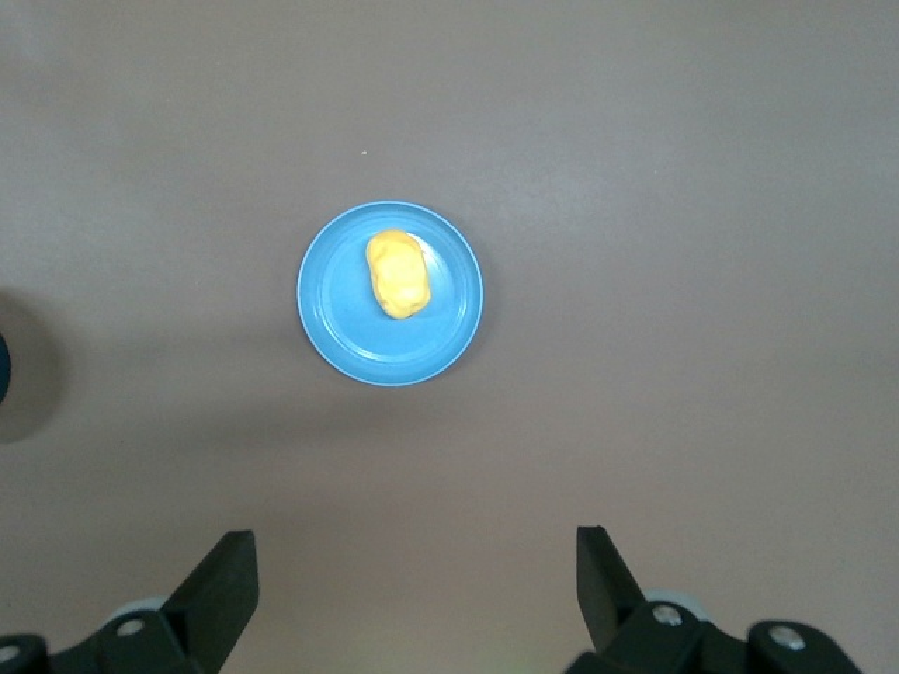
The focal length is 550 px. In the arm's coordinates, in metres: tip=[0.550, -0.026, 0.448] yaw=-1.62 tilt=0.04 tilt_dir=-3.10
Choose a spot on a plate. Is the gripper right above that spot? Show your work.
Plate: pixel (379, 350)
Going straight down, the gripper lands at: (438, 333)
Gap right in the picture: about -0.064 m
Gap up in the picture: about -0.018 m
Picture right, in the arm's axes = (cos(yaw), sin(yaw)) = (cos(-1.62), sin(-1.62)) = (-0.049, -0.999)
Picture up, in the arm's axes = (-sin(yaw), cos(yaw)) = (0.999, -0.049)
Move = gap right * picture right + gap up * picture up = -0.064 * (-0.049, -0.999) + (-0.018) * (0.999, -0.049) = (-0.015, 0.065) m
Goal = tip + move = (0.550, -0.026) + (-0.015, 0.065) = (0.535, 0.039) m
Distance to move = sqrt((-0.015)^2 + 0.065^2) = 0.067 m
Lined up (within 0.02 m)? 0.067 >= 0.02, so no
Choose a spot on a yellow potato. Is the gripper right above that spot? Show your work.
Yellow potato: pixel (395, 256)
Going straight down, the gripper lands at: (438, 333)
Gap right in the picture: about -0.041 m
Gap up in the picture: about 0.084 m
Picture right, in the arm's axes = (cos(yaw), sin(yaw)) = (cos(-1.62), sin(-1.62)) = (-0.049, -0.999)
Picture up, in the arm's axes = (-sin(yaw), cos(yaw)) = (0.999, -0.049)
Move = gap right * picture right + gap up * picture up = -0.041 * (-0.049, -0.999) + 0.084 * (0.999, -0.049) = (0.086, 0.037) m
Goal = tip + move = (0.550, -0.026) + (0.086, 0.037) = (0.636, 0.011) m
Distance to move = sqrt(0.086^2 + 0.037^2) = 0.094 m
Lined up (within 0.02 m)? 0.094 >= 0.02, so no
